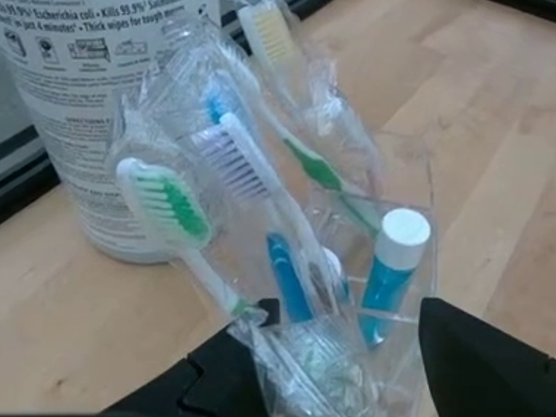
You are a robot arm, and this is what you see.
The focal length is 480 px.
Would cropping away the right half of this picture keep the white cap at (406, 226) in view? No.
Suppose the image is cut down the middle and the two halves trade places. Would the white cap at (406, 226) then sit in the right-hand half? No.
